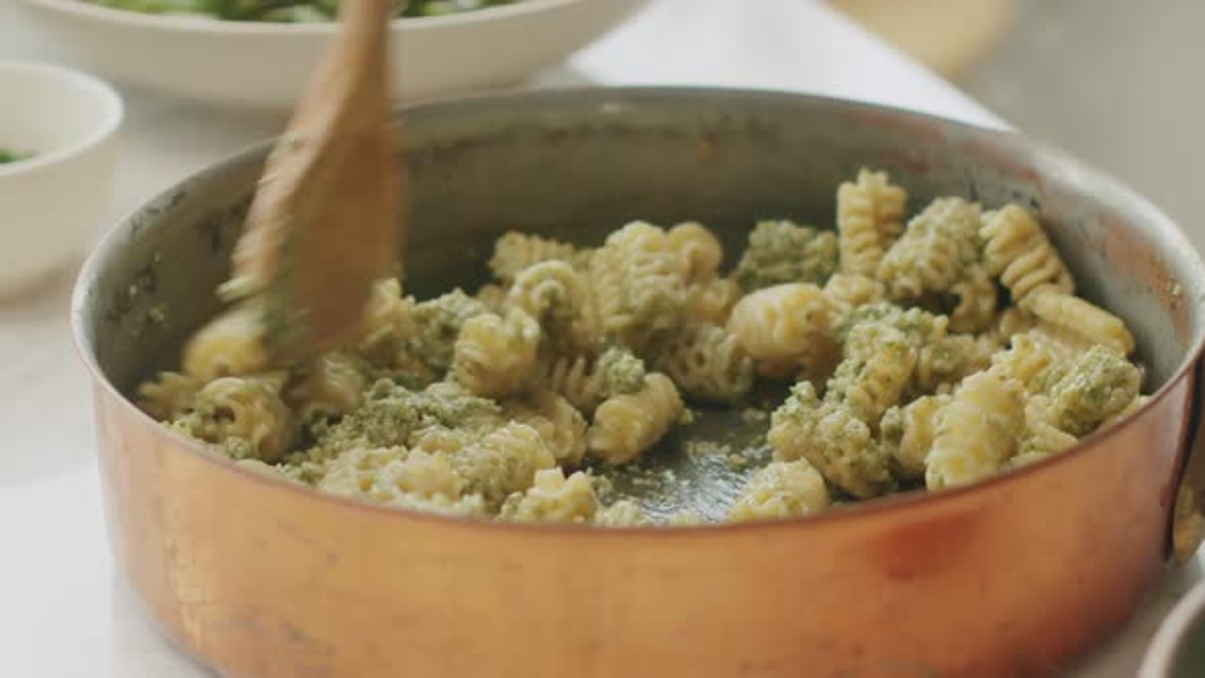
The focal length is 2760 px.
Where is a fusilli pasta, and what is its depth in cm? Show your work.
Position in the image: (634, 421)
Edges: (591, 452), (677, 389)
Size in pixels = √((677 − 591)² + (452 − 389)²) = 107 px
Physical size ≈ 2.6 cm
Distance = focal length × physical size / size in pixels = 2760 × 2.6 / 107 = 67.1 cm
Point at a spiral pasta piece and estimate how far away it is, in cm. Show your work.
Position in the image: (638, 286)
Edges: (634, 223), (640, 348)
Size in pixels = √((640 − 634)² + (348 − 223)²) = 125 px
Physical size ≈ 3.2 cm
Distance = focal length × physical size / size in pixels = 2760 × 3.2 / 125 = 70.7 cm
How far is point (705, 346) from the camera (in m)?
0.708
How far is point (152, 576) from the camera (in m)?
0.594
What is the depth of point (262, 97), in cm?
83.1
